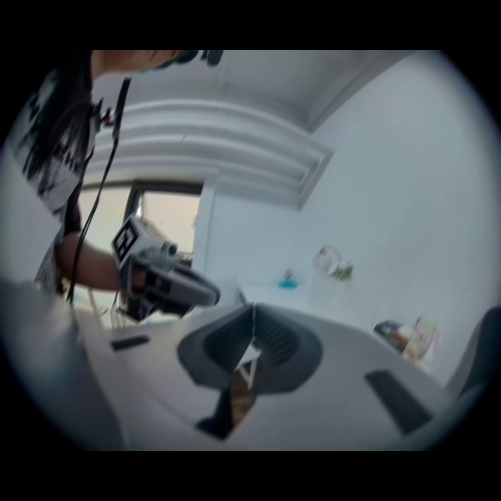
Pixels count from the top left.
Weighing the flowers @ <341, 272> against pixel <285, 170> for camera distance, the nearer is the flowers @ <341, 272>.
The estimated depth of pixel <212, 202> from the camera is 98.3cm.
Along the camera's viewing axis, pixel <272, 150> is 90.7cm out.
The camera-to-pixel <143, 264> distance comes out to 13.8cm.
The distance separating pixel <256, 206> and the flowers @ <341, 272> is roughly 90.6cm.
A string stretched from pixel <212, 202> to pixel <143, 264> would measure 96.8cm.
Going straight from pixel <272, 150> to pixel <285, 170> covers 33.6cm.
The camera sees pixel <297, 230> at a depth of 124.5cm.
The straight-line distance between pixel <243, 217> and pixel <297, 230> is 61.5cm.
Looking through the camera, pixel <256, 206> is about 112.7cm away.
